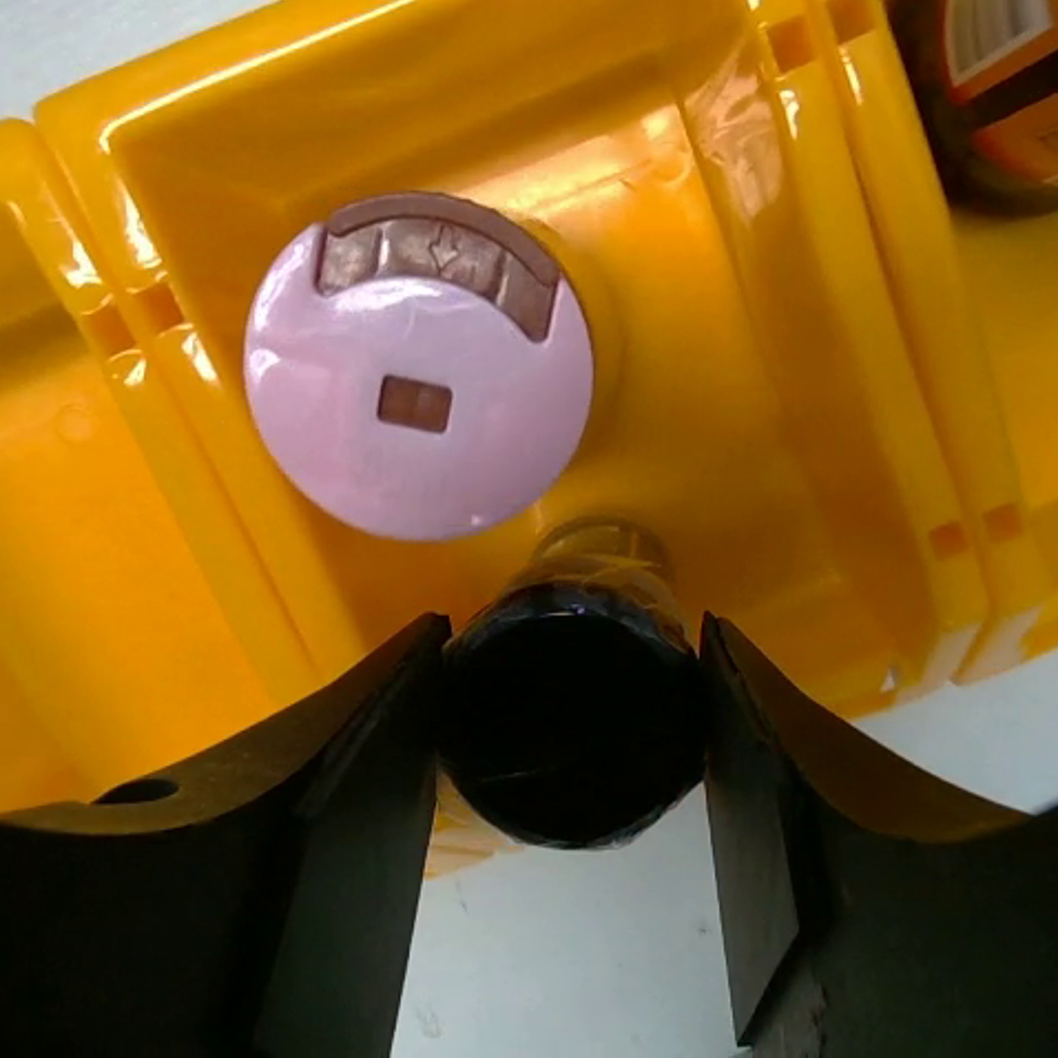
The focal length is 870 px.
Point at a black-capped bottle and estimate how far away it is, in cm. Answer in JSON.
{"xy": [574, 700], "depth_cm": 12.2}
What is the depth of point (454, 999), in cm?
27.1
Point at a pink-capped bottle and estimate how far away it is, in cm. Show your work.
Pixel: (419, 366)
Endpoints: (376, 200), (460, 537)
Apparent span = √((460 - 376)² + (537 - 200)²) = 347 px
Actual span ≈ 4.5 cm
Distance from the camera = focal length · actual span / apparent span = 870 · 4.5 / 347 = 11.3 cm
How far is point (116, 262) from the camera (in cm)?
13.9
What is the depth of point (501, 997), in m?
0.271
